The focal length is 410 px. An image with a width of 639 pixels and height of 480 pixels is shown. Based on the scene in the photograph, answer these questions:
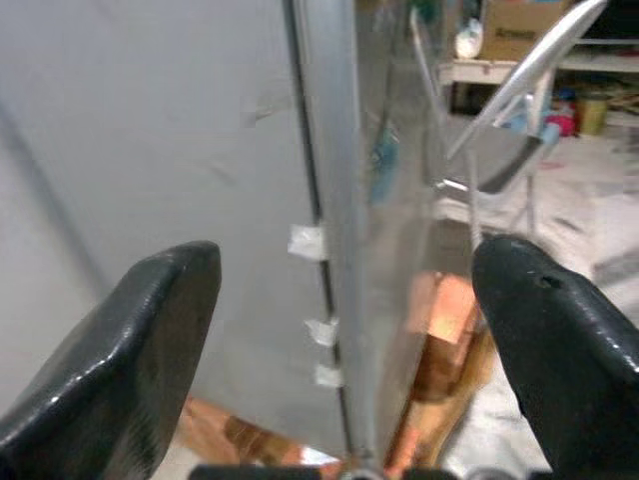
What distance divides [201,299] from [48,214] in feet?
2.15

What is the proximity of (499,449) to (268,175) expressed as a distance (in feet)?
2.68

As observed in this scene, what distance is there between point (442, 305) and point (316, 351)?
0.50 m

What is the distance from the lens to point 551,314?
72 millimetres

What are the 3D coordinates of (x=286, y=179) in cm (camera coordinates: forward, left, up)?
(36.6, 3.3, 5.6)

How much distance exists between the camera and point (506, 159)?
101.8cm

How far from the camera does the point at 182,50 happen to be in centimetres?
32.8

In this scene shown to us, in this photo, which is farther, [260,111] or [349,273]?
[349,273]

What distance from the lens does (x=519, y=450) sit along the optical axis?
85.8 cm

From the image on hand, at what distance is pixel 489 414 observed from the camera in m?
0.93

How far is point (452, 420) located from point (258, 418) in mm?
439

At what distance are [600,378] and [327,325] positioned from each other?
42.6 cm

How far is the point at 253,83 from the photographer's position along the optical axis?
1.044 feet

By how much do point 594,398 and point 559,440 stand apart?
0.01 meters

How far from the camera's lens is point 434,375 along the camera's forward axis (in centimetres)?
94.8

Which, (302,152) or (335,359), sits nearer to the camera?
(302,152)

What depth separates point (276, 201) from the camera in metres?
0.39

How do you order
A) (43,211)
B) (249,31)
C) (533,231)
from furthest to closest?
(533,231) → (43,211) → (249,31)

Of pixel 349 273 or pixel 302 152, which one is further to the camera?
pixel 349 273

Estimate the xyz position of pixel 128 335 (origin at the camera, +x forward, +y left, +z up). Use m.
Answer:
(0.061, 0.029, -0.014)

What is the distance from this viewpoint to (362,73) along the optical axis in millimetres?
310

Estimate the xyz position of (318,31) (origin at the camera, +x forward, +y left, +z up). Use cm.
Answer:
(28.1, 0.3, 14.6)

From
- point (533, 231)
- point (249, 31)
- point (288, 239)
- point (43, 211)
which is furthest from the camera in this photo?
point (533, 231)
